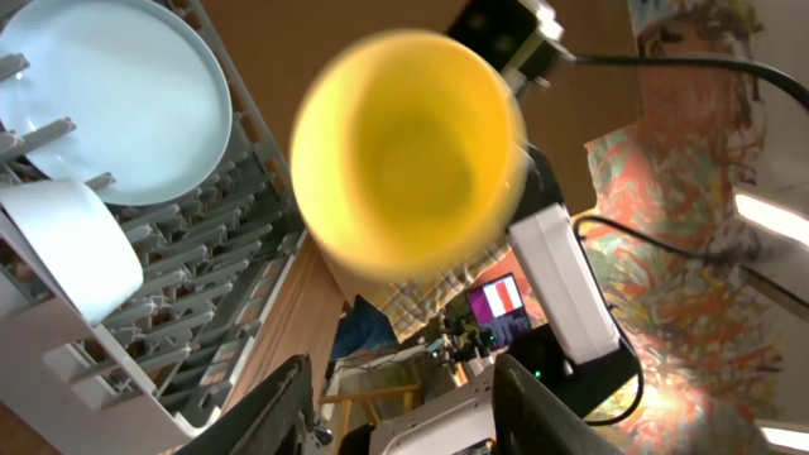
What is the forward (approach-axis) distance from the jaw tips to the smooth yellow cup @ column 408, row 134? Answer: 0.122 m.
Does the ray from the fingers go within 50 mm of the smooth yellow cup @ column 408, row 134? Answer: Yes.
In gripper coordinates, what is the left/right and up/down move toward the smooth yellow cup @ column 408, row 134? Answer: 0.002 m to the right; 0.027 m up.
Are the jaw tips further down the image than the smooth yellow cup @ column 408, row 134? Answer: Yes.
